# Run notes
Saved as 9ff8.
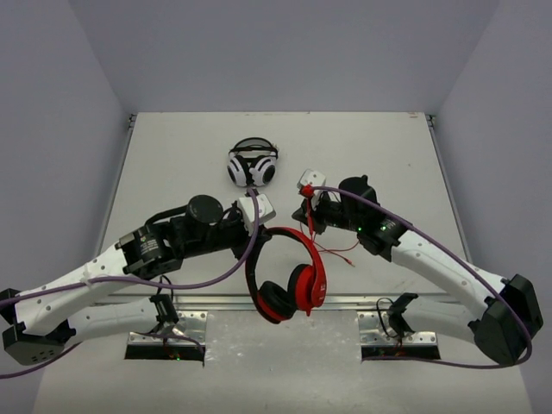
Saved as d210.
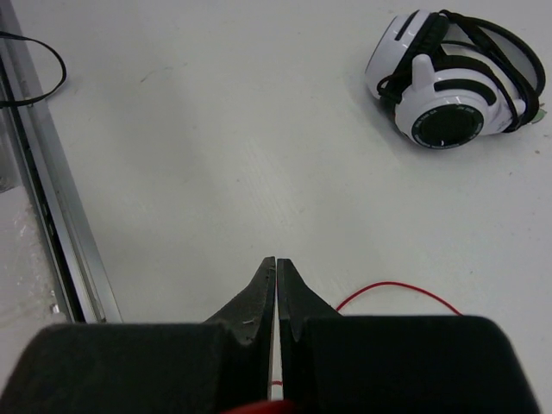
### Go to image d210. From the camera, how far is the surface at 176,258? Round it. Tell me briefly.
14 inches.

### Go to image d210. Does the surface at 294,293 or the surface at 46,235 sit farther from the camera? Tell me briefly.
The surface at 46,235 lies farther out.

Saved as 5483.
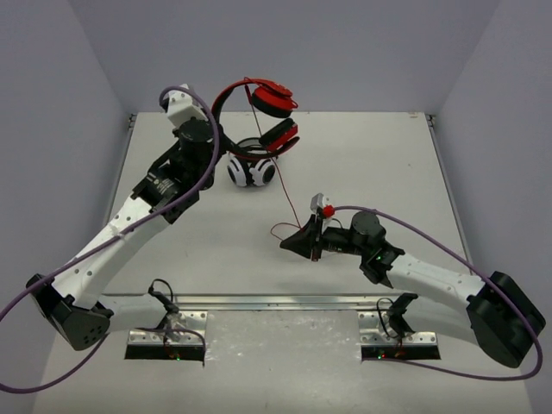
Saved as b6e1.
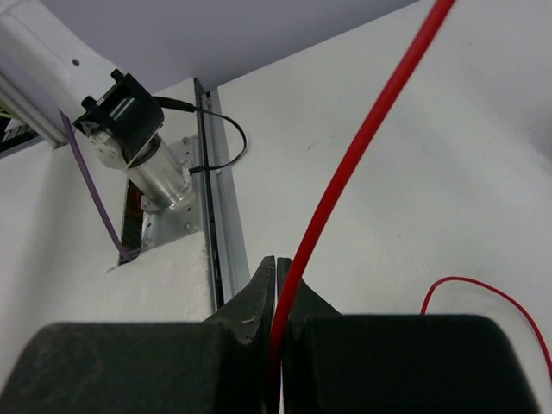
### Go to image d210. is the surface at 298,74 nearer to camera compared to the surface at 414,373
no

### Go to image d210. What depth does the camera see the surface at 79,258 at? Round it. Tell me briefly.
Looks like 14 inches.

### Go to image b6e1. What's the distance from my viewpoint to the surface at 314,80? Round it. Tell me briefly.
The surface at 314,80 sits about 22 inches away.

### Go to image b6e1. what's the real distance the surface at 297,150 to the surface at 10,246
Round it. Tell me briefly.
The distance is about 19 inches.

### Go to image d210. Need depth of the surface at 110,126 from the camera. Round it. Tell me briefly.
It's roughly 15 inches from the lens.

